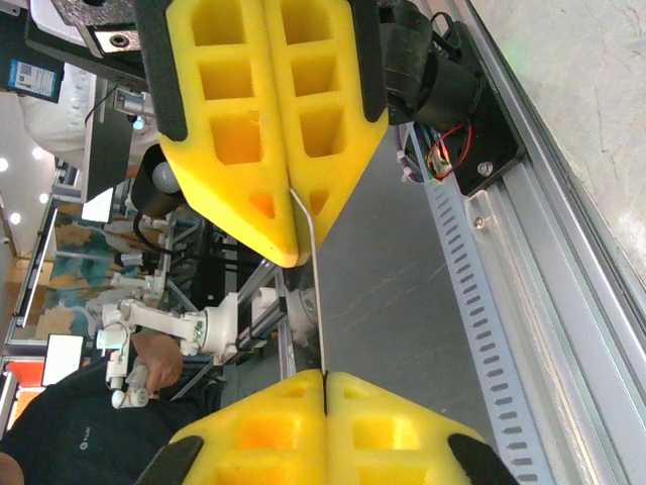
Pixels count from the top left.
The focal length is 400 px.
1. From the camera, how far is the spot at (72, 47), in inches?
~13.7 in
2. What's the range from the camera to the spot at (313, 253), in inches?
~3.5 in
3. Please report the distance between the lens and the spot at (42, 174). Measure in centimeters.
~359.2 cm
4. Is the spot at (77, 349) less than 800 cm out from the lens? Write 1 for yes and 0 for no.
1
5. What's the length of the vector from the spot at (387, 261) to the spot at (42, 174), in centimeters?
~409.9 cm
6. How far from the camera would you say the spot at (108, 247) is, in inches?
~149.7 in
